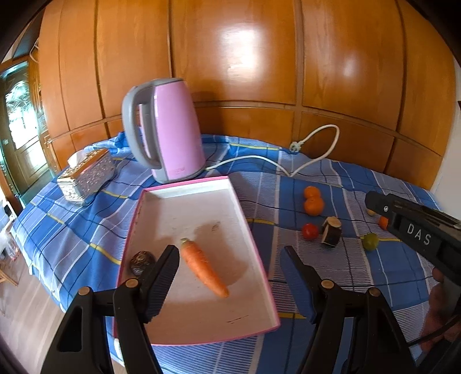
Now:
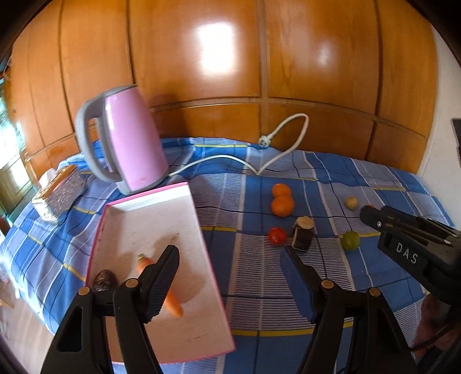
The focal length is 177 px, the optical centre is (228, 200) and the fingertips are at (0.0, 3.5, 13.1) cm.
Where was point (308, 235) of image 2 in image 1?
[337, 233]
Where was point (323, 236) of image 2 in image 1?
[347, 236]
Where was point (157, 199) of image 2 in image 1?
[197, 189]
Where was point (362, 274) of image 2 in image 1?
[379, 271]
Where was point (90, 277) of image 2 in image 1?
[126, 258]
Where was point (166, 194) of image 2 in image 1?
[207, 186]
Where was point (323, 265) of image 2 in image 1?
[347, 260]
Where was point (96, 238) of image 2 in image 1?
[133, 220]
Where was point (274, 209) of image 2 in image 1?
[307, 208]
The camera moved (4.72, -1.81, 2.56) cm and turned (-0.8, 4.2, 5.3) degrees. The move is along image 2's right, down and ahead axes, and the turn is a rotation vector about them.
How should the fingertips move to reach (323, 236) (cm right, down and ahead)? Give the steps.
In image 1: (347, 236)
Lens distortion: noticeable, but triangulation still works here
Without the rotation = (347, 236) rotated by (0.8, -4.2, -5.3) degrees = (331, 222)
Parallax in y = 222 − 236 = -14 px
Pixels from centre = 222 − 200 = 22 px
Depth = (focal length × move down − pixels from centre × move ahead) / parallax = (177 × (-1.81) − 22 × 2.56) / (-14) = (-320.37 − 56.32) / (-14) = -376.69 / (-14) = 26.9 cm
Right of the camera ≈ 16.3 cm
Down from the camera ≈ 6.2 cm
Offset = (right, down, depth) − fingertips = (16.3, 6.2, 26.9) − (0.0, 3.5, 13.1) = (16.3, 2.7, 13.8) cm
Between the fingers? no
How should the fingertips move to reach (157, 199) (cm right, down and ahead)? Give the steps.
In image 1: (197, 189)
Lens distortion: too large to triangulate
Depth by eye ≈ 33.6 cm
Right of the camera ≈ -14.3 cm
Down from the camera ≈ -0.2 cm
Offset = (right, down, depth) − fingertips = (-14.3, -0.2, 33.6) − (0.0, 3.5, 13.1) = (-14.3, -3.7, 20.5) cm
Between the fingers? no
